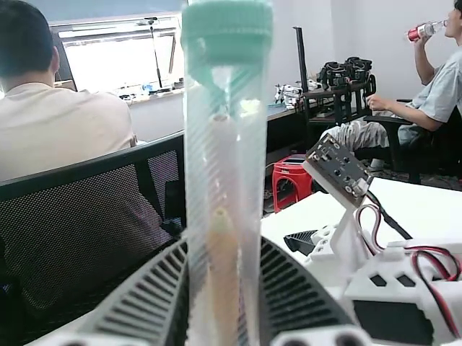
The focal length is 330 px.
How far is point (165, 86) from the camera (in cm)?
203.6
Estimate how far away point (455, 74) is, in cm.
129.7
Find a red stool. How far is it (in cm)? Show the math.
Pixel: (289, 169)
Opposite edges: (272, 185), (311, 182)
Apparent size = √((311 - 272)² + (185 - 182)²) = 39 px
Real size ≈ 23.0 cm
Depth = focal length · real size / apparent size = 330 · 23.0 / 39 = 194.6 cm
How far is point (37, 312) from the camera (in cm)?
65.0
